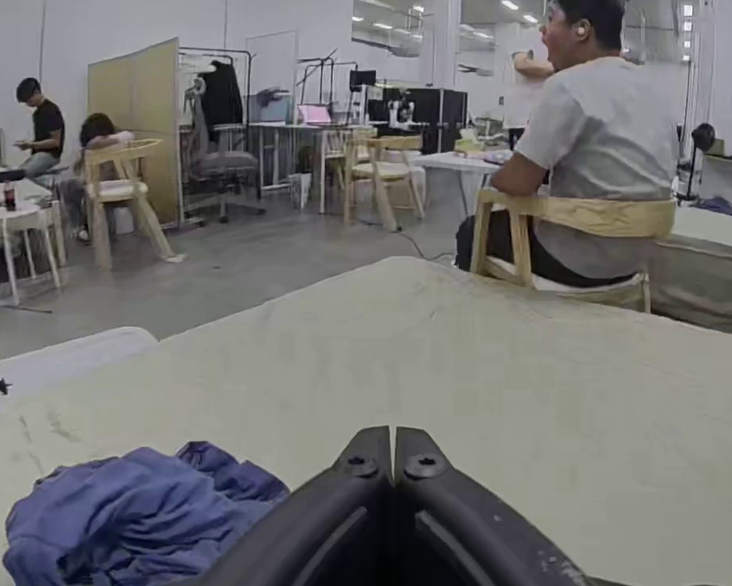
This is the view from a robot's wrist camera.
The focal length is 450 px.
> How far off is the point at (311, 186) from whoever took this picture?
4331 mm
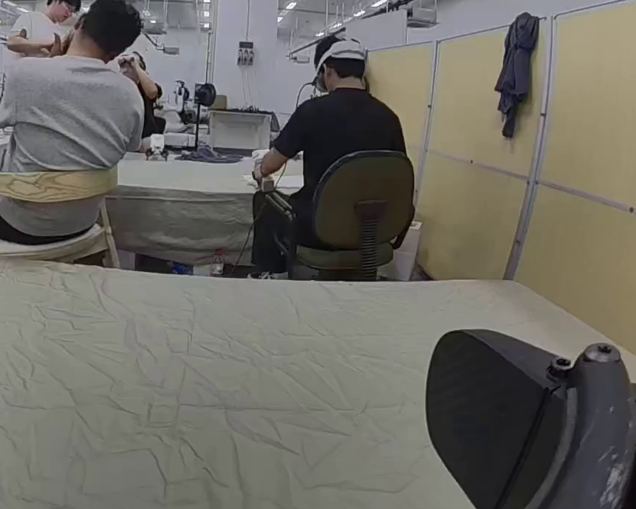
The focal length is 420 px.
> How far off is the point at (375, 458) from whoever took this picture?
592 mm
